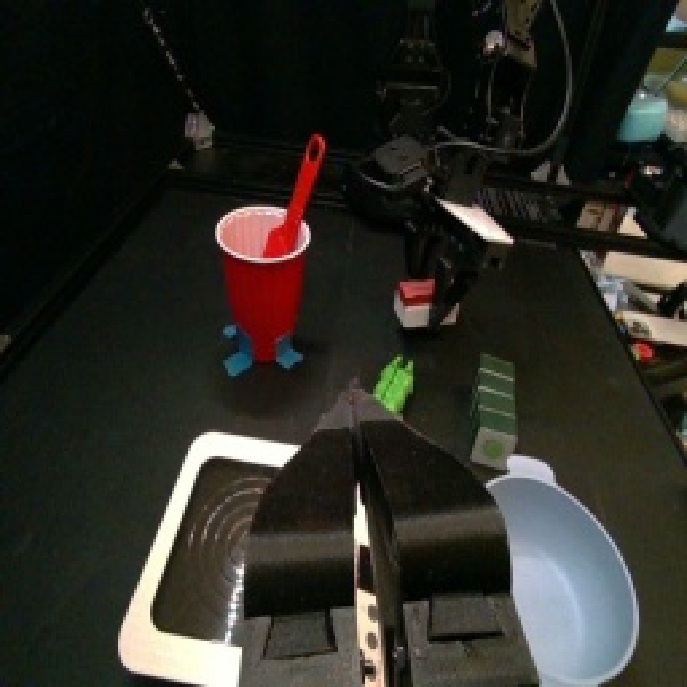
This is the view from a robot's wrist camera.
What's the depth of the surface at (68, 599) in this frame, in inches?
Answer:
Around 12.9 in
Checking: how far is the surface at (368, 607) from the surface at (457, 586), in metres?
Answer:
Around 0.256 m
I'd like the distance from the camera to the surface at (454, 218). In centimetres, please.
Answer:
Around 45.3 cm
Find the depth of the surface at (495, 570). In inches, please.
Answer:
Around 2.6 in
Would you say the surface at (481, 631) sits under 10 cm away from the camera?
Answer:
Yes
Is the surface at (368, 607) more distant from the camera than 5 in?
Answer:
Yes
